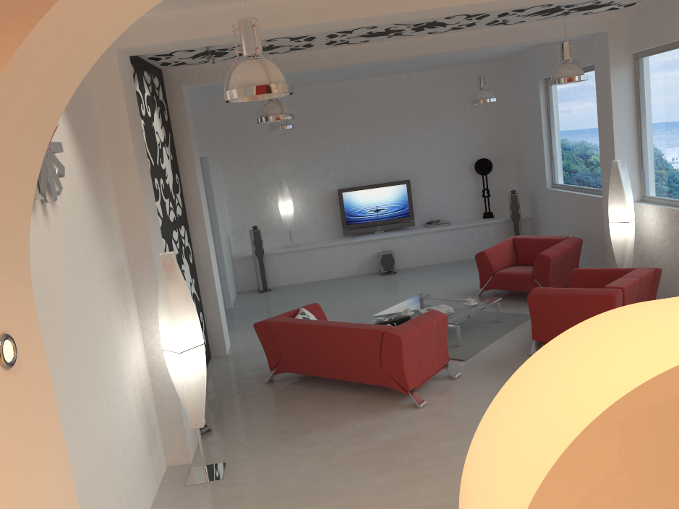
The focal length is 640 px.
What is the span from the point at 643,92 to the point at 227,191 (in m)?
7.17

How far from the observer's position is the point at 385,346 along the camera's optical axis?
571cm

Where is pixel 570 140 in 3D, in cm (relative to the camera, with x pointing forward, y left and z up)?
(991, -357, 176)

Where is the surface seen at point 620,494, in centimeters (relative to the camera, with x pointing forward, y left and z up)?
(177, -77, -66)

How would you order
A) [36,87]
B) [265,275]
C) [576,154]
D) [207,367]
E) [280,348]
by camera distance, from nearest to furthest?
[36,87] < [280,348] < [207,367] < [576,154] < [265,275]

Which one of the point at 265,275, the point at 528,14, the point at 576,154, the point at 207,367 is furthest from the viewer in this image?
the point at 265,275

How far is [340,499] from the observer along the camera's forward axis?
443cm

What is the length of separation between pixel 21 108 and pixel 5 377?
75 centimetres

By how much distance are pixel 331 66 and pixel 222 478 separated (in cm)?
478

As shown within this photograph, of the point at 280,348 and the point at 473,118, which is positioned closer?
the point at 280,348

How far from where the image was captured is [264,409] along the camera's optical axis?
6.16 m

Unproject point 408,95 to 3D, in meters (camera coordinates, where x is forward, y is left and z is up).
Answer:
(11.87, -1.27, 2.95)

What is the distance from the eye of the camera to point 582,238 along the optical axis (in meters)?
9.69

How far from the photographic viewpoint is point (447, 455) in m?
4.84

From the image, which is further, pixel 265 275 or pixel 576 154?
pixel 265 275

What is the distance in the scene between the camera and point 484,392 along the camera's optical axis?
5877 millimetres

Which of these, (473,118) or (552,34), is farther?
(473,118)

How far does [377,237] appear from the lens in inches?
457

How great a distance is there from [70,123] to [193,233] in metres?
3.68

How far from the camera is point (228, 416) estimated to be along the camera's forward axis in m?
6.12

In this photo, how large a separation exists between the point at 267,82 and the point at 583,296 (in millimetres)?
4109

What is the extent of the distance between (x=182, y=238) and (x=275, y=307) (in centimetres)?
314

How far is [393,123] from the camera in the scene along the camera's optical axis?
1194 cm
